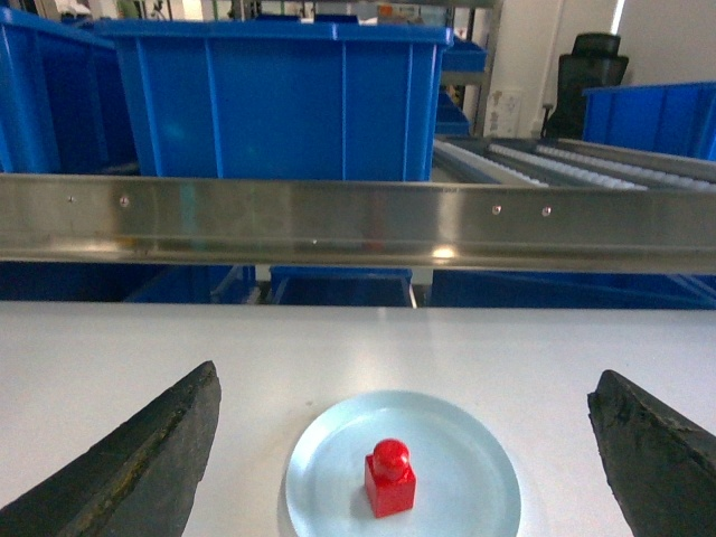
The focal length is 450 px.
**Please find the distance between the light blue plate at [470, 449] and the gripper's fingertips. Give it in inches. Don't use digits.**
Thirteen inches.

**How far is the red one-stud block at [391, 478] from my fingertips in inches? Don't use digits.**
Ten inches.

